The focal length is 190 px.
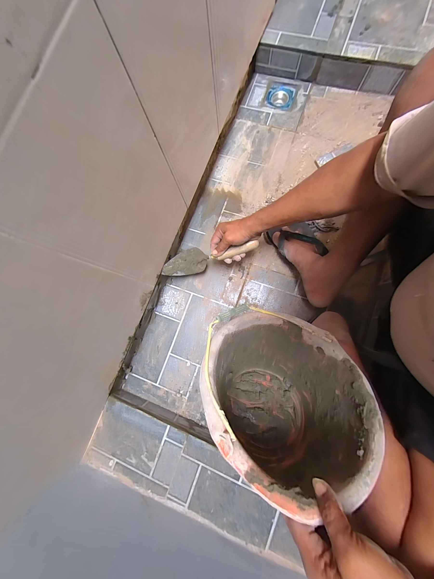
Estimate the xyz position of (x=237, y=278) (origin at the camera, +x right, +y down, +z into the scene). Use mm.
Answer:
(66, -37, 619)

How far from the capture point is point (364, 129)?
0.659 meters

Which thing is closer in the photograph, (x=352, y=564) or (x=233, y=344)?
(x=352, y=564)

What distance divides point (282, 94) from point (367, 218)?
2.212ft

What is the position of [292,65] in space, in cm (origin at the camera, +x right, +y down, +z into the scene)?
(26.4, -78.2, 67.4)

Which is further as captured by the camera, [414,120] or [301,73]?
[301,73]

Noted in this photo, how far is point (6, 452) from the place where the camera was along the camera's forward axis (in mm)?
446

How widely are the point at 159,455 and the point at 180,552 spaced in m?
0.187

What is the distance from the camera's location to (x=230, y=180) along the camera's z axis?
0.674 meters

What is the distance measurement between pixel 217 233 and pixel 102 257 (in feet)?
0.911

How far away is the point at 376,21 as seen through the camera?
62.6 centimetres

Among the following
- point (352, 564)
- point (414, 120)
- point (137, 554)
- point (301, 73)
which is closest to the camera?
point (352, 564)

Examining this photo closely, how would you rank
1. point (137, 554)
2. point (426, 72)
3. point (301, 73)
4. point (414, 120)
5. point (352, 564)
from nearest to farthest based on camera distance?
1. point (352, 564)
2. point (414, 120)
3. point (426, 72)
4. point (137, 554)
5. point (301, 73)

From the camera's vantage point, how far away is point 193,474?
485 millimetres

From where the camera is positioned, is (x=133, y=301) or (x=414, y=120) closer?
(x=414, y=120)

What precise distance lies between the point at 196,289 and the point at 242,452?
1.434 ft

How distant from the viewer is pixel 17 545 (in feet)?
1.127

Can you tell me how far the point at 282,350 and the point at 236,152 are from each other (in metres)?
0.676

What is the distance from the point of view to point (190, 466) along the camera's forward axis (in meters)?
0.489

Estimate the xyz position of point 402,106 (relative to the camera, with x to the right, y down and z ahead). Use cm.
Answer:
(33.5, -32.9, 34.8)

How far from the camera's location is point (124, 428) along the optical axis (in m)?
0.522

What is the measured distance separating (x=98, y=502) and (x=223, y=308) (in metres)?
0.561

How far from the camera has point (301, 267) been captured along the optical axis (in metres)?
0.528
